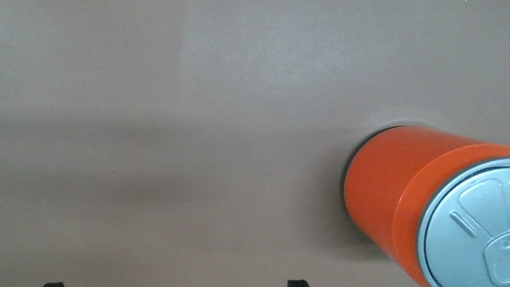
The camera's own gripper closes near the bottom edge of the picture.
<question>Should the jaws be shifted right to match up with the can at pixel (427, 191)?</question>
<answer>yes</answer>
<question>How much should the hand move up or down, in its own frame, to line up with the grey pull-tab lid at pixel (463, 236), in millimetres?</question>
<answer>down by 49 millimetres</answer>
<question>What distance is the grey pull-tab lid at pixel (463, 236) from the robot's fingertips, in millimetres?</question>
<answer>339 millimetres</answer>
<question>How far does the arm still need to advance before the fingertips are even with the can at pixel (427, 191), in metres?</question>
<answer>0.210 metres</answer>
